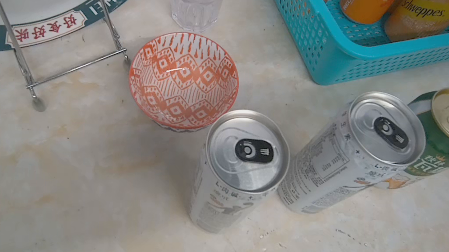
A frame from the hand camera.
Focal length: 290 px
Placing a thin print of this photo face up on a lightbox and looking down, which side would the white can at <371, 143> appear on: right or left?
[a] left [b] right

b

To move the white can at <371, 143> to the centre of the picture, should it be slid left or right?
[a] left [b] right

a

